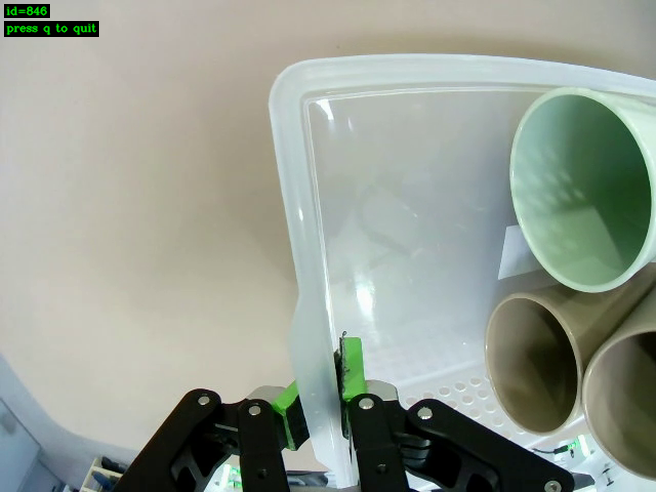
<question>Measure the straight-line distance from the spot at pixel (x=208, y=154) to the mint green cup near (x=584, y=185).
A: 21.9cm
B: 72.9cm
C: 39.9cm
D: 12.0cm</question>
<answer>A</answer>
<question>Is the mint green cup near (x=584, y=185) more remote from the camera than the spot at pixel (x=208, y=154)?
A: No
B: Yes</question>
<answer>A</answer>
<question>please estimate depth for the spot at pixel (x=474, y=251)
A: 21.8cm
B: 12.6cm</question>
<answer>A</answer>
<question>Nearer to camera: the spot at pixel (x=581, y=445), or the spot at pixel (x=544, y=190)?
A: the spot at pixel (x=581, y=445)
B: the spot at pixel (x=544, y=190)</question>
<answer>B</answer>
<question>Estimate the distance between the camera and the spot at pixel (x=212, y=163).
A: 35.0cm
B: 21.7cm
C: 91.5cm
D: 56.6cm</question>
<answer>B</answer>
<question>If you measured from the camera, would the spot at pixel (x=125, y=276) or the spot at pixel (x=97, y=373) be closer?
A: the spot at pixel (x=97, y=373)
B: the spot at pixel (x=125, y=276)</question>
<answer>B</answer>
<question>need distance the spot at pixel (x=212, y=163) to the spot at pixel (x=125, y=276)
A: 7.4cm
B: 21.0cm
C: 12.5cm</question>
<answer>C</answer>
